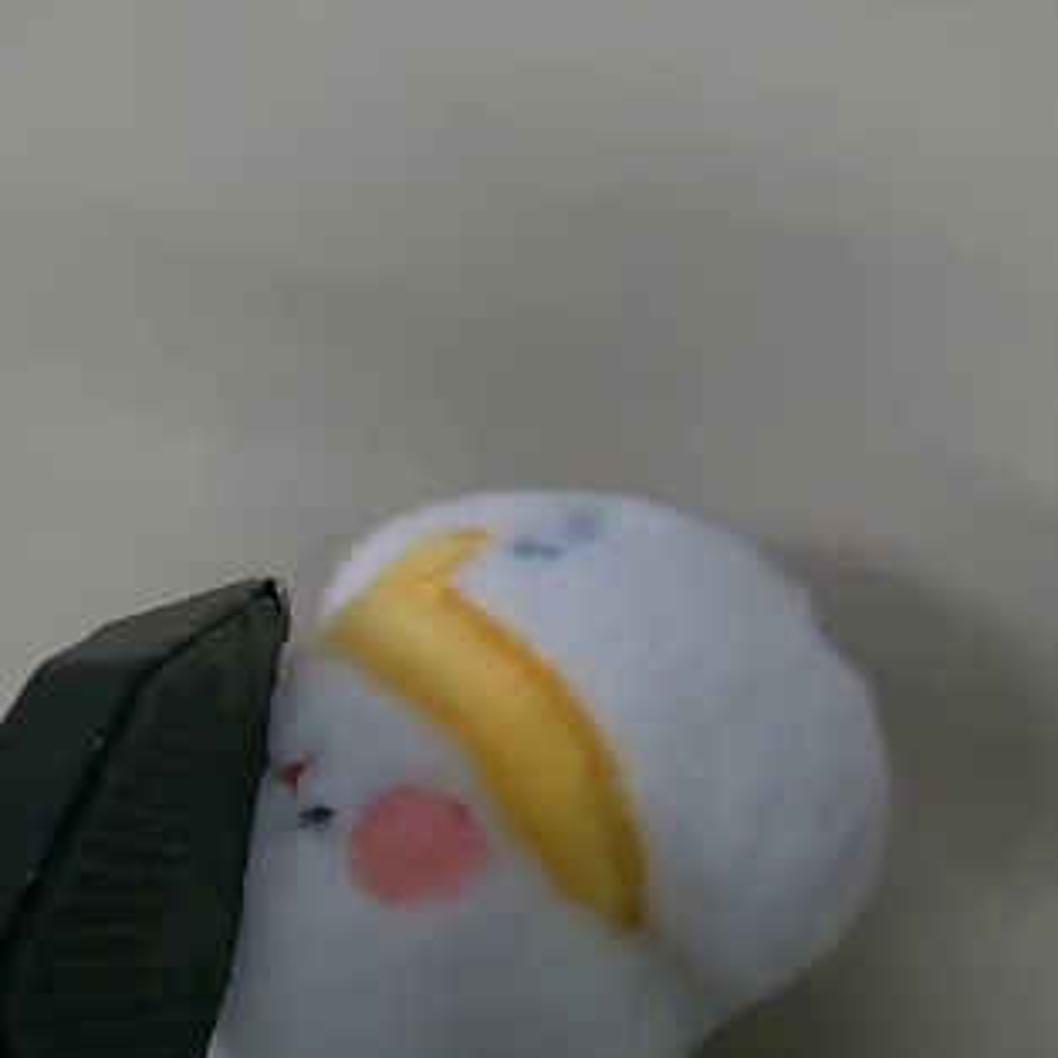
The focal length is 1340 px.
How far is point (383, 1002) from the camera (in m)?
0.087
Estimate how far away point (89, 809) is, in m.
0.067
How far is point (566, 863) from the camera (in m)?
0.091
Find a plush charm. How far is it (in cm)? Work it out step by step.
Position in the image: (539, 860)
Edge pixels: (255, 843), (815, 956)
Span in the image = sqrt((815 - 255)^2 + (956 - 843)^2) = 571 px
Physical span: about 4.2 cm
Distance = focal length * physical span / span in the image = 1340 * 4.2 / 571 = 9.9 cm
